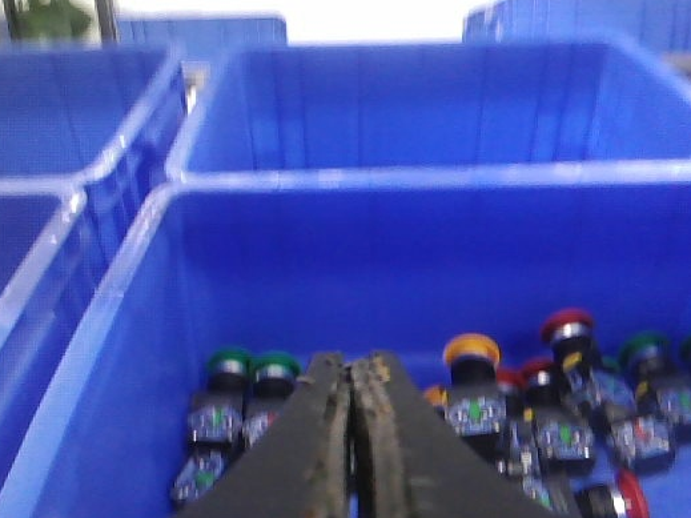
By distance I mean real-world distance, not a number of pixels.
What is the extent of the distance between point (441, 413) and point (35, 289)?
0.26 meters

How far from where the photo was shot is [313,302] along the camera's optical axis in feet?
1.57

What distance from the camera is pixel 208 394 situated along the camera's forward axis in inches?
17.75

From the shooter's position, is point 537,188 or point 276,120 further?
point 276,120

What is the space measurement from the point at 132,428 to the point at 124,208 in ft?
0.70

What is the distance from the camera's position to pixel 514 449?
0.41 m

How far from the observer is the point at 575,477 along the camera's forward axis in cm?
41.9

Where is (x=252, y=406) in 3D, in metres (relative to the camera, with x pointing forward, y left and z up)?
(0.442, 0.063, -0.099)

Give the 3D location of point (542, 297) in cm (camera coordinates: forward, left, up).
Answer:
(47.9, -14.4, -2.8)

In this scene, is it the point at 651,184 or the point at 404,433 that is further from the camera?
the point at 651,184

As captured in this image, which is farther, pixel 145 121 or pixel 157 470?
pixel 145 121

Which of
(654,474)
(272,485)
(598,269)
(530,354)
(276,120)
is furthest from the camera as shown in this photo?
(276,120)

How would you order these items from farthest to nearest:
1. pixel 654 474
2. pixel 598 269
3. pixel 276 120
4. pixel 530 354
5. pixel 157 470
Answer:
pixel 276 120
pixel 530 354
pixel 598 269
pixel 654 474
pixel 157 470

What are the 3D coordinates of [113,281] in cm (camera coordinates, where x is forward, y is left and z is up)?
(34.8, 12.3, -1.2)

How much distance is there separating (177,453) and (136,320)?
11.2 cm

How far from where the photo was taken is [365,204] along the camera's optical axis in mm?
432

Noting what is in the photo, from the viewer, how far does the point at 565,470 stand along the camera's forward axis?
0.42m

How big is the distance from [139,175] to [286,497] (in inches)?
19.25

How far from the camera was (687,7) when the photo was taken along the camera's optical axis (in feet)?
4.50

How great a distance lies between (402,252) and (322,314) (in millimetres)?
80

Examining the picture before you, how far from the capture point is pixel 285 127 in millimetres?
745

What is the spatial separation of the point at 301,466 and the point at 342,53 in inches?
26.12

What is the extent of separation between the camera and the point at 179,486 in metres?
0.40
